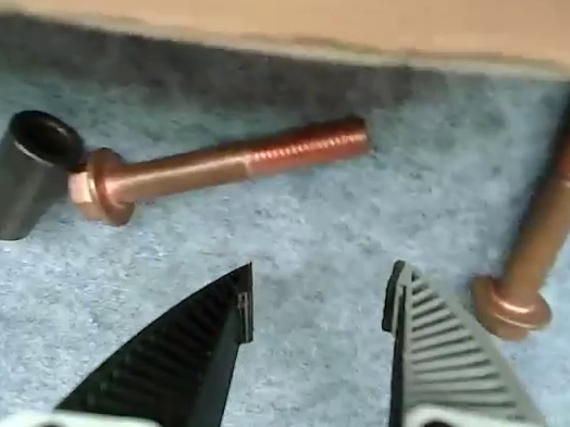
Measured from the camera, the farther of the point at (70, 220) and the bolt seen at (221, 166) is the point at (70, 220).
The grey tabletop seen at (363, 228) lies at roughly 5.3 inches from the camera.
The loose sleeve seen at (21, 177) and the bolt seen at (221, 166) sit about 2.0 inches from each other.
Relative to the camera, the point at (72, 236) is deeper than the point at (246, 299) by 1.2 inches.
